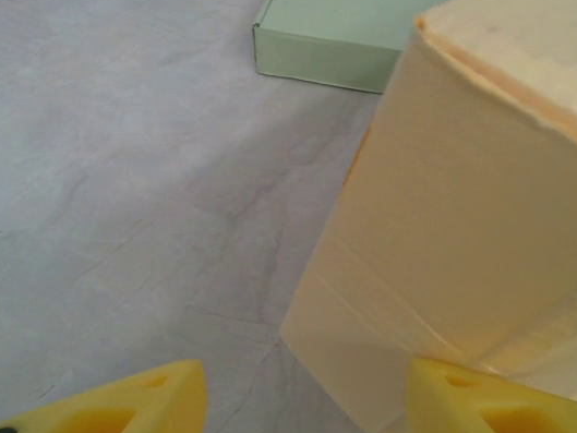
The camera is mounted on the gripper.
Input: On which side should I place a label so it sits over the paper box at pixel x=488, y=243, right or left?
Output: right
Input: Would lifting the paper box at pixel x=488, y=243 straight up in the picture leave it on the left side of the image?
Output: no
